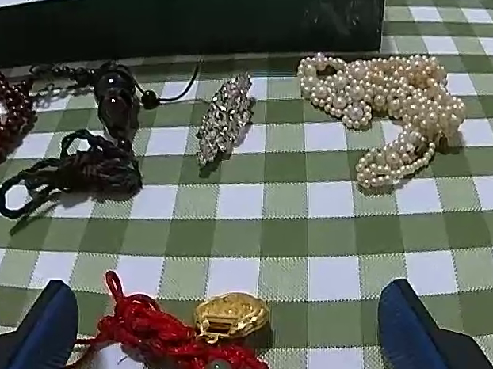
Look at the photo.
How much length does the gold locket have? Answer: Best guess, 20 millimeters.
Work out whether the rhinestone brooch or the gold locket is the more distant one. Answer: The rhinestone brooch sits farther back.
